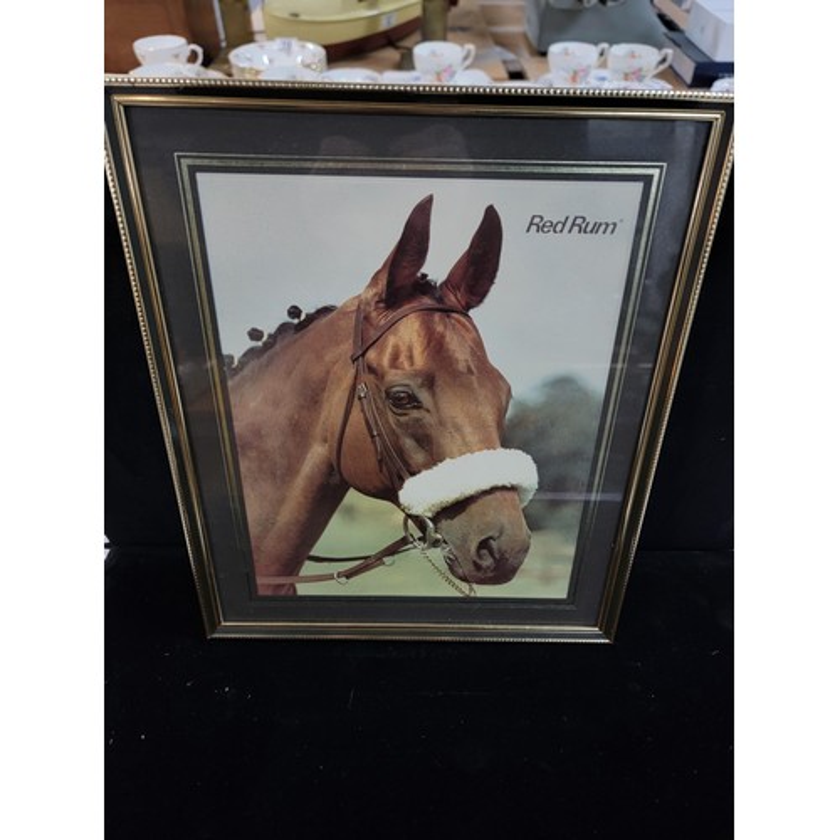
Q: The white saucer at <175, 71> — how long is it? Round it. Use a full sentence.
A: The longest side of the white saucer at <175, 71> is approximately 14 cm.
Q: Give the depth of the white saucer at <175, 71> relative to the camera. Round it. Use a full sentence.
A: The white saucer at <175, 71> has a depth from the camera of 156 cm.
